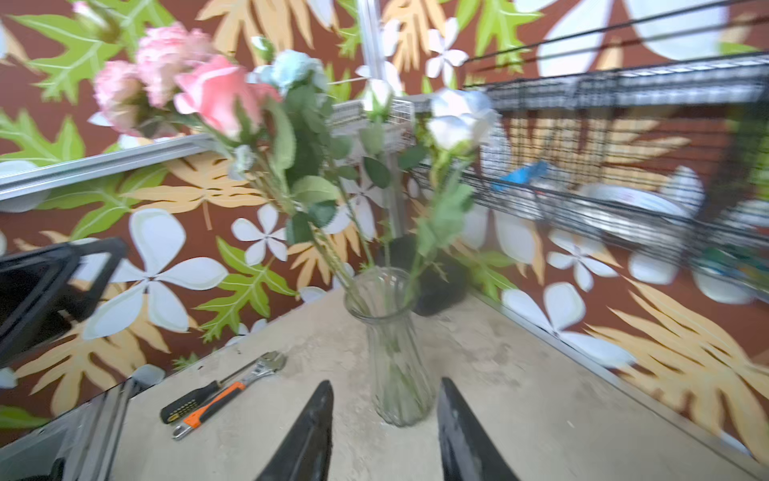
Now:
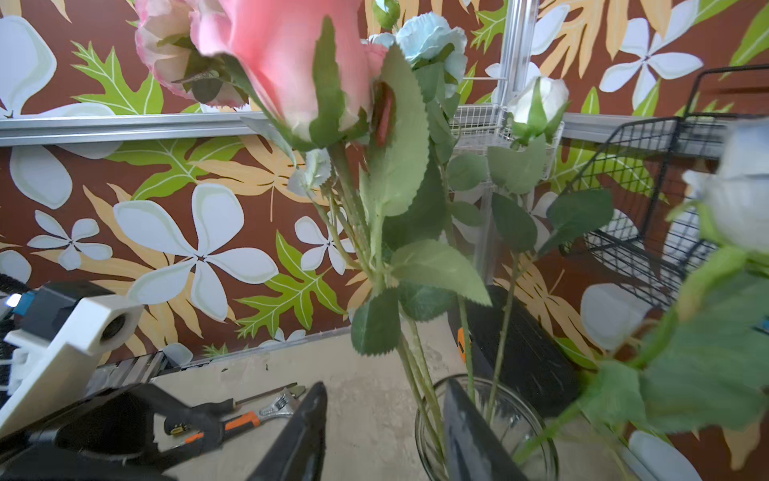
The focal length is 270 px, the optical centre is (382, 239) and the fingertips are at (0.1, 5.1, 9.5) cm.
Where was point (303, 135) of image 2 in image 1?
[236, 139]
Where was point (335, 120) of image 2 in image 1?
[248, 130]
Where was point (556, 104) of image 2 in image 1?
[384, 95]
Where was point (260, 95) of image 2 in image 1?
[211, 125]
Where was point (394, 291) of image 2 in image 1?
[305, 214]
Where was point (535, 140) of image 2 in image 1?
[380, 120]
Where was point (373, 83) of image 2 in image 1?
[262, 110]
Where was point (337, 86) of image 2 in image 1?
[246, 116]
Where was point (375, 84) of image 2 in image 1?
[263, 111]
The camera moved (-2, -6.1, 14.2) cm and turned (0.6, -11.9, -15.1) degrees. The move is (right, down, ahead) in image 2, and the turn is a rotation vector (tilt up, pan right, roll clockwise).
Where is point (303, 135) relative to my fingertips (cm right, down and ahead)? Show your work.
Match in image 1: (236, 139)
Lens distortion: small, but non-square pixels can throw off triangulation
Depth ≈ 9.6 cm
Right of the camera ≈ -2.8 cm
Down from the camera ≈ -3.5 cm
From the fingertips = (right, down, depth) - fingertips = (-2.8, -3.5, 9.6) - (0.1, 5.1, 9.5) = (-2.9, -8.6, 0.1) cm
Between the fingers? no
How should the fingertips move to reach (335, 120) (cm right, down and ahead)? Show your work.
Match in image 1: (248, 130)
Lens distortion: small
With the camera's turn undone = (248, 130) rotated by (-0.6, 11.9, 15.1) degrees = (341, 118)
Shift in x = 341 - 335 = 6 px, too small to triangulate
Depth ≈ 9.4 cm
Right of the camera ≈ -1.6 cm
Down from the camera ≈ -3.9 cm
From the fingertips = (right, down, depth) - fingertips = (-1.6, -3.9, 9.4) - (0.1, 5.1, 9.5) = (-1.7, -9.0, -0.1) cm
Between the fingers? no
